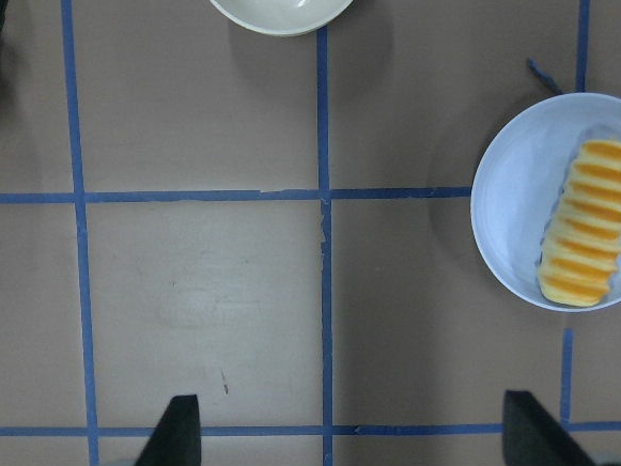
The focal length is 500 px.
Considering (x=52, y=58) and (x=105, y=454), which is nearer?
(x=52, y=58)

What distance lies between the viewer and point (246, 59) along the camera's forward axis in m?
0.466

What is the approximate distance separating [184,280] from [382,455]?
0.269 m

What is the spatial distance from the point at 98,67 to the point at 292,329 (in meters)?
0.314

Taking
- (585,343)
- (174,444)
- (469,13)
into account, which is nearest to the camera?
(174,444)

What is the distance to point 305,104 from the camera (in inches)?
18.53

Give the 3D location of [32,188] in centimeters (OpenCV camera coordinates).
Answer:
(-27.1, -4.3, 48.2)

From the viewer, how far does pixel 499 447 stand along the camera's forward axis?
0.510m

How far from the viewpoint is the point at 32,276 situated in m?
0.492

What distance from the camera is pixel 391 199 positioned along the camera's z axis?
18.95 inches

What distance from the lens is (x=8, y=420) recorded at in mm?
510

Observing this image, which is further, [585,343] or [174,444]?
[585,343]

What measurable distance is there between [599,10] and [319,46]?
0.866 feet

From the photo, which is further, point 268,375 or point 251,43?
point 268,375

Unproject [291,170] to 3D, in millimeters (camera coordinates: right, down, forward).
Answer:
(-19, -61, 478)

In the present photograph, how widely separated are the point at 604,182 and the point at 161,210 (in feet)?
1.333

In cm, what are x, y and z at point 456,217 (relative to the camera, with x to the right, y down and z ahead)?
(14.3, -1.5, 48.4)

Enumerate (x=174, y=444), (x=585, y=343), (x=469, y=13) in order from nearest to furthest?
1. (x=174, y=444)
2. (x=469, y=13)
3. (x=585, y=343)

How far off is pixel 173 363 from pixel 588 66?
19.52 inches

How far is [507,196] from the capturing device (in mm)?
477

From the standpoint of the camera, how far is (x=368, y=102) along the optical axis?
470 millimetres

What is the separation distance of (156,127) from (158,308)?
0.178 m

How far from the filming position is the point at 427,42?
1.520ft
